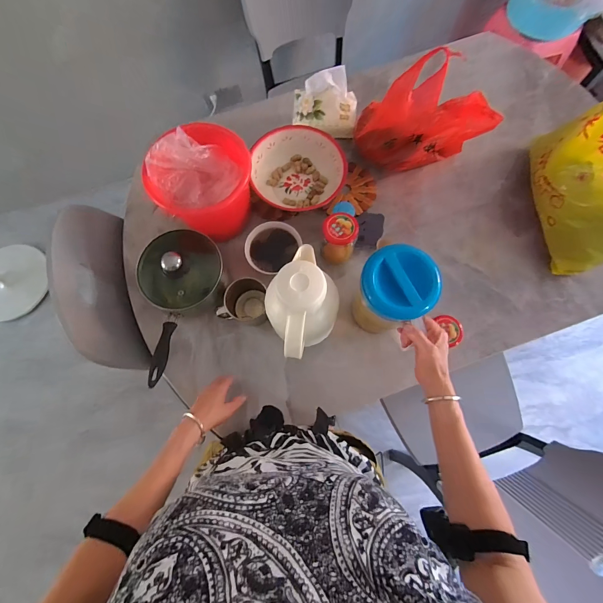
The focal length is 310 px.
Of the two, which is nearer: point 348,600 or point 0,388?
point 348,600

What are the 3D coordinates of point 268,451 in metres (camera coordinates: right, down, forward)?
(-0.045, 0.203, 0.414)

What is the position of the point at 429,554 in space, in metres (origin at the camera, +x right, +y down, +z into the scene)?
(0.100, 0.197, 0.240)

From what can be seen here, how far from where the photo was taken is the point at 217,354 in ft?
2.266

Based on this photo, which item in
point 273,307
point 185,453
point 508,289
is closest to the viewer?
point 185,453

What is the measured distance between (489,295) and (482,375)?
0.425 meters

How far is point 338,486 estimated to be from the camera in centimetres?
27.2

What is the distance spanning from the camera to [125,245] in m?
0.756

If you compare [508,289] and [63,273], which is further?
[508,289]

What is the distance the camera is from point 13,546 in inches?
50.39

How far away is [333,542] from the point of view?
22.6 cm

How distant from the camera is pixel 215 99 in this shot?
1388 millimetres

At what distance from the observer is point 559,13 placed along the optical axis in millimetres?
1143

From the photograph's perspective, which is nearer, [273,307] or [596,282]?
[273,307]

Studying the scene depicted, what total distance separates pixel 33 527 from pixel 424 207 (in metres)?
1.974

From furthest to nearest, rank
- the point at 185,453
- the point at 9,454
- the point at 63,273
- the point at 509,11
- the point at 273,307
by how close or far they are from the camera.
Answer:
the point at 9,454 → the point at 509,11 → the point at 63,273 → the point at 273,307 → the point at 185,453

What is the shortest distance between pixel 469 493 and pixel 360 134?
0.699 m

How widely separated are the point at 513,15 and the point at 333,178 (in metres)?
1.261

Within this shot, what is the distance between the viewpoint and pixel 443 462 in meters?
0.432

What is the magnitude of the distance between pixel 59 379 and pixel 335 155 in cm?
142.9

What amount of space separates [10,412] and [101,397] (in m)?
0.542

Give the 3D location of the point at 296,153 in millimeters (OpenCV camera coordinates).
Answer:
(-12, -372, 771)

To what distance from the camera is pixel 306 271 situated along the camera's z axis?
471 millimetres
